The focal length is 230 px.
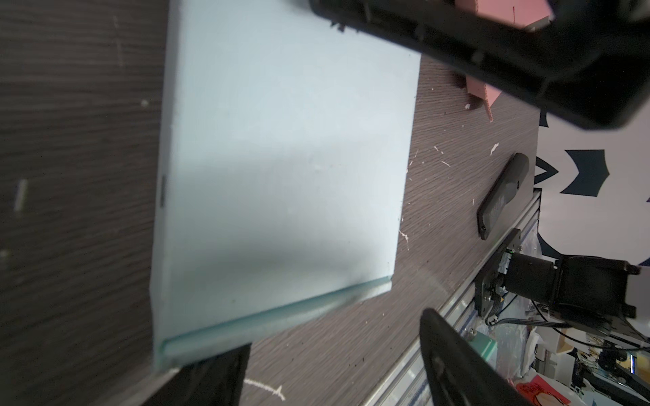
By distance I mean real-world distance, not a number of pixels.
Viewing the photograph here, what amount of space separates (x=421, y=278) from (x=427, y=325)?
158 mm

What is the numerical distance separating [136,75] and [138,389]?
114 millimetres

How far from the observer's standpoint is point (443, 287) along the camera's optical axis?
26.9 centimetres

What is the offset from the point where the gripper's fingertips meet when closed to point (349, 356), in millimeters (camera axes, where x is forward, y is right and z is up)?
(80, 13, -66)

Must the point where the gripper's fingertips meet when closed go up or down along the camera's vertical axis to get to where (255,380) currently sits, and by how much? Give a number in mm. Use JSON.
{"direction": "down", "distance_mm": 45}

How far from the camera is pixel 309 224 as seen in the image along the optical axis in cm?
8.7

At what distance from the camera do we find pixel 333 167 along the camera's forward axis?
0.299ft

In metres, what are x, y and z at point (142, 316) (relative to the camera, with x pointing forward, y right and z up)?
(0.089, -0.075, -0.045)

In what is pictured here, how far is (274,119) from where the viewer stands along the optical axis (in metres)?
0.076

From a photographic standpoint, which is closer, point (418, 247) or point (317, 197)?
point (317, 197)

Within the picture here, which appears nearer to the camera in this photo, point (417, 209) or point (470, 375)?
point (470, 375)

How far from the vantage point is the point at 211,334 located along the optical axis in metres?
0.066

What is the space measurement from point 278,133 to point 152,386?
0.365 ft

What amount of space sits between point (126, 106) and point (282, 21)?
0.061 metres

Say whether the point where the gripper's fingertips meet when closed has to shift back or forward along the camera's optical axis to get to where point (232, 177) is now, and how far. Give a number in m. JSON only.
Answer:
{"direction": "back", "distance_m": 0.024}

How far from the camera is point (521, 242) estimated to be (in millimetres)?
481

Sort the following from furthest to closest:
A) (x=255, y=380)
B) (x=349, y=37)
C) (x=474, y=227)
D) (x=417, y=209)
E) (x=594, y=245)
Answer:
(x=594, y=245) → (x=474, y=227) → (x=417, y=209) → (x=255, y=380) → (x=349, y=37)

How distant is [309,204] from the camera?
0.284ft

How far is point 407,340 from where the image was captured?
0.747 feet

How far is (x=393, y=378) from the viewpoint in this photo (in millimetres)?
216

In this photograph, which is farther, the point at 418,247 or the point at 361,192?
the point at 418,247

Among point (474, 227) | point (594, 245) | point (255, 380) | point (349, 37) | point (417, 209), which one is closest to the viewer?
point (349, 37)

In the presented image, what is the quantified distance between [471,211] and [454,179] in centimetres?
7.1

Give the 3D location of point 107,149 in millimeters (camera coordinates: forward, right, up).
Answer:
(78, -78, 14)

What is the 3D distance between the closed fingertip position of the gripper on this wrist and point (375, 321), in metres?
0.113

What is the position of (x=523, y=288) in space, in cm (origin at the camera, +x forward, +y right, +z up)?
(35.2, 29.4, -13.8)

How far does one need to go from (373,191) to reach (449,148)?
0.174m
